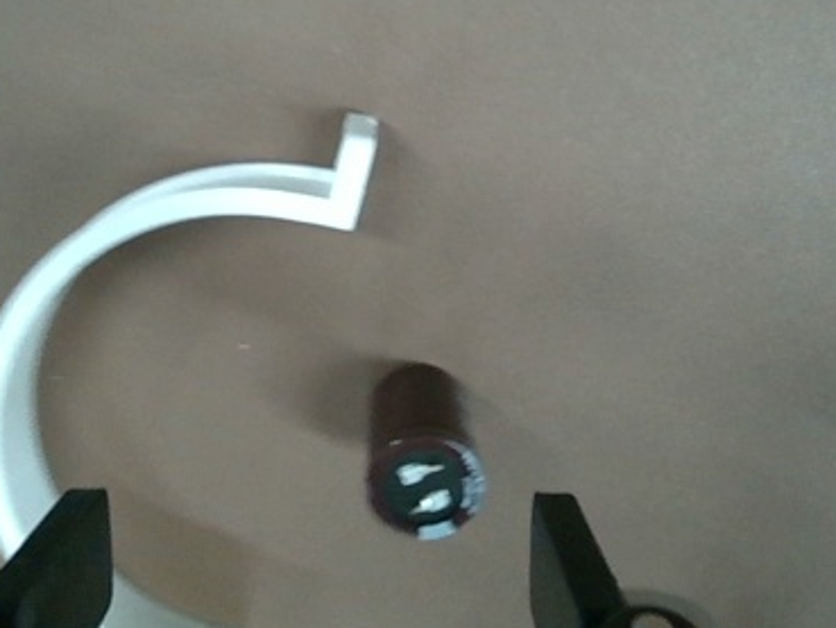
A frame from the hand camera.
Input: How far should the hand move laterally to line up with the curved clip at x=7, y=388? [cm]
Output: left: 9.1
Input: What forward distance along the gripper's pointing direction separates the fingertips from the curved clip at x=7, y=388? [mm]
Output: 78
